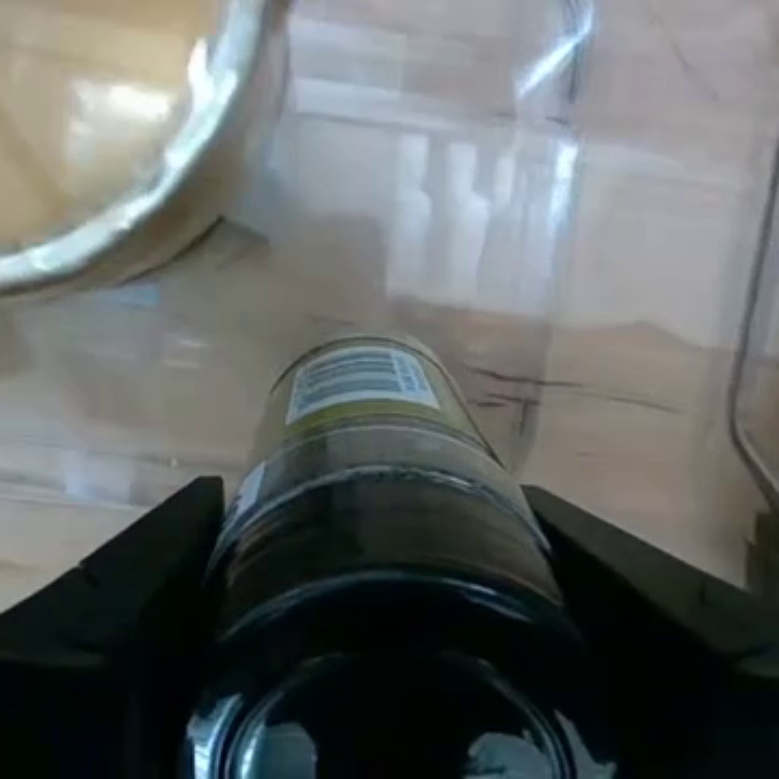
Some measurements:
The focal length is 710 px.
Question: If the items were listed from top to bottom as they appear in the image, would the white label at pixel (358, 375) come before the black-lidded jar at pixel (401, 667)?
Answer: yes

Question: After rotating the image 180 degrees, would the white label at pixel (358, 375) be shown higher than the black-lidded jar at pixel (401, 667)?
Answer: no

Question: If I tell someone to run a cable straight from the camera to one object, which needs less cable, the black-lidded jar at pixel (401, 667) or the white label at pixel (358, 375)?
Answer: the black-lidded jar

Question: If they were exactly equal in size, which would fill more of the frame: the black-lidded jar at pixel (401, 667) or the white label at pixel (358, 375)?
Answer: the black-lidded jar

